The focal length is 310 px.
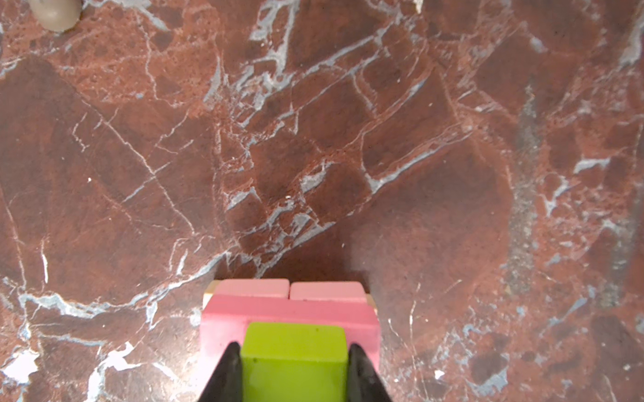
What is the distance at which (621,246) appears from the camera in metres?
0.155

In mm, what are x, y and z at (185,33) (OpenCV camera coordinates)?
(-61, -70, 130)

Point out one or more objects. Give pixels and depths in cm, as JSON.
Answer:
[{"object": "lime cube", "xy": [292, 383], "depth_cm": 8.6}]

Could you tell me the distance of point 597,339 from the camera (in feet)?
0.530

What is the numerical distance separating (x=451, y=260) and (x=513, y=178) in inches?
1.71

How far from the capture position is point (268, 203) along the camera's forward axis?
14.4 cm

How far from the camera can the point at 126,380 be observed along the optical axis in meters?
0.155

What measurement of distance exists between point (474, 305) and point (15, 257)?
223 mm

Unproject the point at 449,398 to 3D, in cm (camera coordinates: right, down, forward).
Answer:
(5.9, 8.7, 16.3)

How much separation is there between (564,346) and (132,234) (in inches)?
8.18

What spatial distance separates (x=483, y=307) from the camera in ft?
0.514

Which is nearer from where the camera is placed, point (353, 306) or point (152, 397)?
point (353, 306)

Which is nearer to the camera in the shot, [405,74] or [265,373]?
[265,373]

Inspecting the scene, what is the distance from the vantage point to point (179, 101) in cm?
13.4

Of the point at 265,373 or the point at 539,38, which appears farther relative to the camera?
the point at 539,38

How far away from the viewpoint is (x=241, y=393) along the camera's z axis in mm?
87

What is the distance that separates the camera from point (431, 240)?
0.150 metres

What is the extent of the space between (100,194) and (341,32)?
13.2 cm
